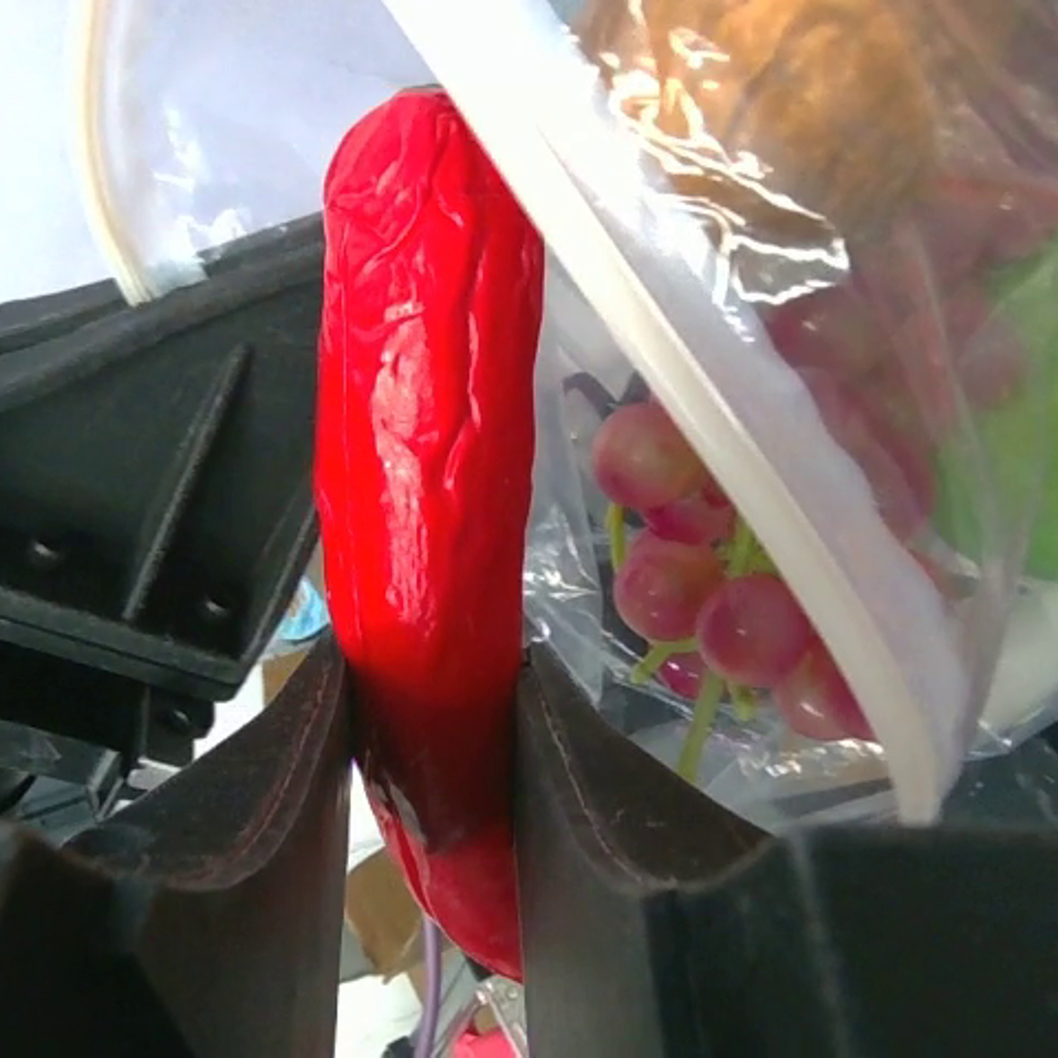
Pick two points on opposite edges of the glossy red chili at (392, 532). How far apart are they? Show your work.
True size: about 2.6 cm
Opposite edges: (320, 530), (525, 537)
Apparent size = sqrt((525 - 320)^2 + (537 - 530)^2) = 205 px
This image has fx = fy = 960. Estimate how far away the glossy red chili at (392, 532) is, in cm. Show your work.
Distance from the camera = focal length * true size / apparent size = 960 * 2.6 / 205 = 12.2 cm
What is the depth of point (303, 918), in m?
0.080
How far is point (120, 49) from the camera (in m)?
0.119
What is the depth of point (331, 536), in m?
0.123
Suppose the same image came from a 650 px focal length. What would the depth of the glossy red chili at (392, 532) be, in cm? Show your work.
Distance from the camera = focal length * true size / apparent size = 650 * 2.6 / 205 = 8.2 cm
